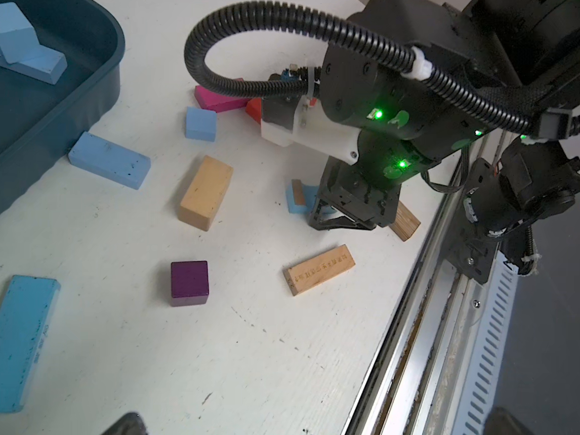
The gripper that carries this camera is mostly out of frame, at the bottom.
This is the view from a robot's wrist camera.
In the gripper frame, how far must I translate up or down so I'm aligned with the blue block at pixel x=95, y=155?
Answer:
Up by 0.7 centimetres
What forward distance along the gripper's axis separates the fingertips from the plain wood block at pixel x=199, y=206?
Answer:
22.8 centimetres
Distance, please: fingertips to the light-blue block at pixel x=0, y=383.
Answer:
25.5 centimetres
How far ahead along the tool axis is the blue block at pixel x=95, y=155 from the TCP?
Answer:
24.6 centimetres
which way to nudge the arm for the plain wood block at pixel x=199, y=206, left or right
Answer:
Left
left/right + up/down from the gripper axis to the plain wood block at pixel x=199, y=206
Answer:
Left by 10.8 centimetres; down by 3.2 centimetres
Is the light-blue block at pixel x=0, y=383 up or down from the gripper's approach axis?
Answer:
Down
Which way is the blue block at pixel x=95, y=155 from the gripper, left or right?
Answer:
Left
